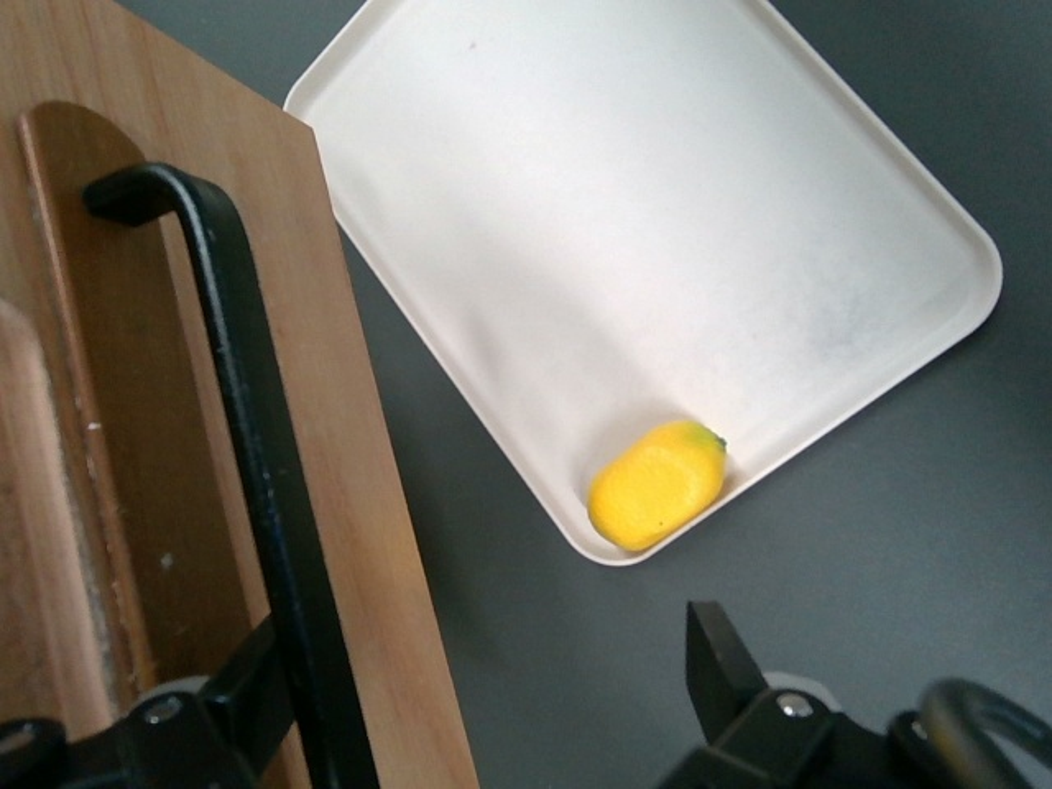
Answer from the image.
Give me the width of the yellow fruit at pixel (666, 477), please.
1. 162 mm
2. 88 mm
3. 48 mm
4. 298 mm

3.

